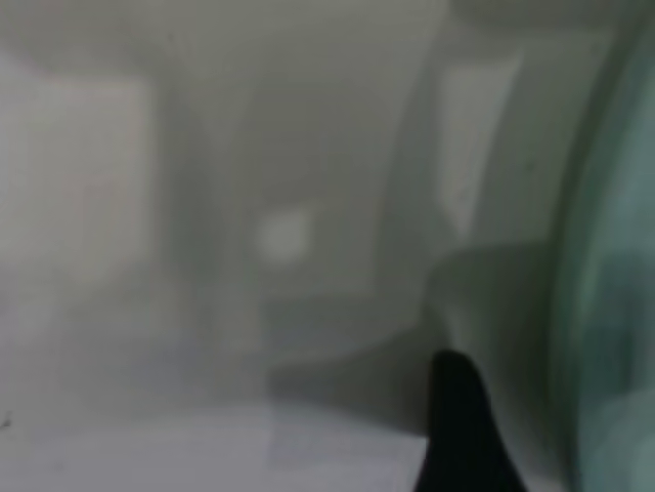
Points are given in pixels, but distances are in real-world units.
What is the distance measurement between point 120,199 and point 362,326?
0.049 meters

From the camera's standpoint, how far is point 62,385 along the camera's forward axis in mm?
108

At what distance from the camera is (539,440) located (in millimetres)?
136

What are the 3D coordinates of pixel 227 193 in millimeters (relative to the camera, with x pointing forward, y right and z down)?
(105, -18, -10)

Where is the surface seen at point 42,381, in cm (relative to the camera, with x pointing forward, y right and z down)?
(10.7, -4.9, 2.2)

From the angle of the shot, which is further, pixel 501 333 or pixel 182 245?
pixel 501 333

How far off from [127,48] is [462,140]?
5.7 centimetres

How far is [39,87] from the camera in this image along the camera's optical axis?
9.4 centimetres

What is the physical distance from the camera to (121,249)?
0.339 ft

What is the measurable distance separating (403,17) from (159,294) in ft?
0.201

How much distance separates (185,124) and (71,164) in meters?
0.019

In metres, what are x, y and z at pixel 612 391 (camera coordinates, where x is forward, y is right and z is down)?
(0.122, 0.054, 0.027)

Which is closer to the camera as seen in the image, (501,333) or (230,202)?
(230,202)

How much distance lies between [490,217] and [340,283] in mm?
31

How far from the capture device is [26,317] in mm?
103

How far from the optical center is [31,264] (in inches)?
3.97

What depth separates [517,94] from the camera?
0.111m

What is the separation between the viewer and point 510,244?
119mm

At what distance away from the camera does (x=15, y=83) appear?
0.305ft

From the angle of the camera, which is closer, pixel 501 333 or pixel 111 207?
pixel 111 207
